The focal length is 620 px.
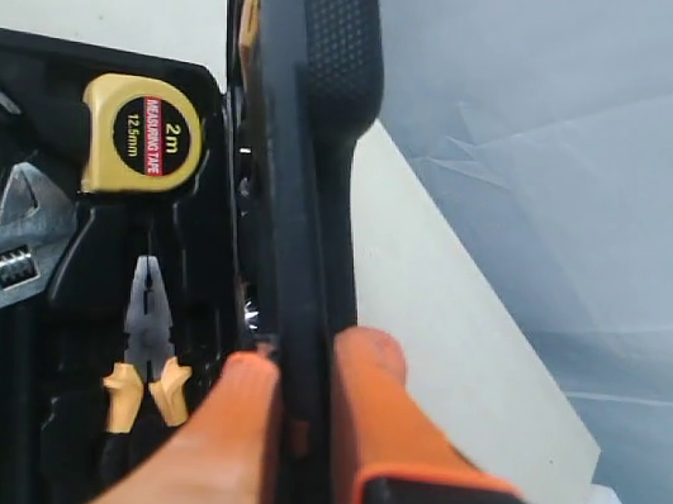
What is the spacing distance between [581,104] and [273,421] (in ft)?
1.340

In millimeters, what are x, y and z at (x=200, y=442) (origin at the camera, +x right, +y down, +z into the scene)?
(-17, 24, 80)

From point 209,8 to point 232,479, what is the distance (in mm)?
352

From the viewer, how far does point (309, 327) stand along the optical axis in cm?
11.1

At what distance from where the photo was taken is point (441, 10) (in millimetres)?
444

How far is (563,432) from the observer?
0.590m

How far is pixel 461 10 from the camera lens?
17.16 inches

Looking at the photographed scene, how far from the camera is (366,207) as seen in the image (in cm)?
43.8

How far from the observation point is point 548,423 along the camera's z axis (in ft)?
1.888

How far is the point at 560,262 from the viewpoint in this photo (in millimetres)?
560

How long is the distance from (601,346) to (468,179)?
21.1 centimetres

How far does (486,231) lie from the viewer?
578 millimetres

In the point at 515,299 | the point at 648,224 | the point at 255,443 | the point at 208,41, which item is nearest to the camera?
the point at 255,443

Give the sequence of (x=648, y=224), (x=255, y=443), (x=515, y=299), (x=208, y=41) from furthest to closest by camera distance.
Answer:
(x=515, y=299) > (x=648, y=224) > (x=208, y=41) > (x=255, y=443)

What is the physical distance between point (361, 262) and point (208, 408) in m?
0.345

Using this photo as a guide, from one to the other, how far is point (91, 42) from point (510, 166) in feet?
1.095

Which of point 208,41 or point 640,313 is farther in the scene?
point 640,313

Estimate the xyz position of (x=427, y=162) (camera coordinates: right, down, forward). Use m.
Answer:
(0.081, -0.080, 0.557)

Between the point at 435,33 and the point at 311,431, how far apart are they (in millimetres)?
407

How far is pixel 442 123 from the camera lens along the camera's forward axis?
1.694ft

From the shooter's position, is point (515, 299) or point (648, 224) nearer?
point (648, 224)

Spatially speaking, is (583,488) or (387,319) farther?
(583,488)

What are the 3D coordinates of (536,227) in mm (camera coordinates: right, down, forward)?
(171, -22, 544)
